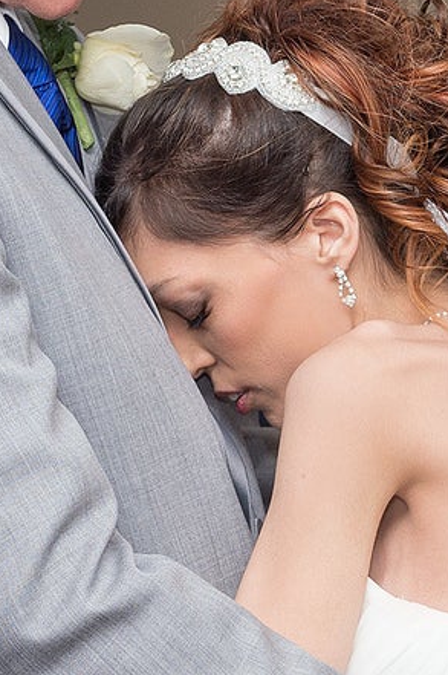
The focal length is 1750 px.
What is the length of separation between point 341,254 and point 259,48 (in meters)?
0.23

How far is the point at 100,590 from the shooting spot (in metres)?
1.21

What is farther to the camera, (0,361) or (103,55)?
(103,55)

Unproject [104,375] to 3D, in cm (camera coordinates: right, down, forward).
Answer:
(-9, 3, 137)

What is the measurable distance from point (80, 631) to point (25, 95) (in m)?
0.52

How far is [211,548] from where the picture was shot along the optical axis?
1450 mm

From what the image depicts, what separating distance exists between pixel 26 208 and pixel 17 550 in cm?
29

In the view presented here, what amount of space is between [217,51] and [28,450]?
2.04ft

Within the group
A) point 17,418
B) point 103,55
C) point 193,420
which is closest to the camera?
point 17,418

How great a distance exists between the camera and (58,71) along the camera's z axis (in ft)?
6.16

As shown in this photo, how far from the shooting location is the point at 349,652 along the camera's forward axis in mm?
1454

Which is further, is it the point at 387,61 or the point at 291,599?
the point at 387,61

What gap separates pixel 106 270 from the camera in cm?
141

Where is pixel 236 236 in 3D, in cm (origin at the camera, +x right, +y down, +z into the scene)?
(1, -9, 163)

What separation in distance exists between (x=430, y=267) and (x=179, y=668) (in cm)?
57

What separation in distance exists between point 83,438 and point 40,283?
0.52 ft

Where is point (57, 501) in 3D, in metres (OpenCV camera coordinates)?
(-0.12, 0.11, 1.21)

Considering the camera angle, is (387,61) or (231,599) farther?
(387,61)

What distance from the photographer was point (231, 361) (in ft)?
5.37

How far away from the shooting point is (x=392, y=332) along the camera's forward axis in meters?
1.55

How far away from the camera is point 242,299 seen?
5.31 feet

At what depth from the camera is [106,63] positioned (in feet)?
5.97

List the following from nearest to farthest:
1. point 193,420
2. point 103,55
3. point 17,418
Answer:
point 17,418 → point 193,420 → point 103,55
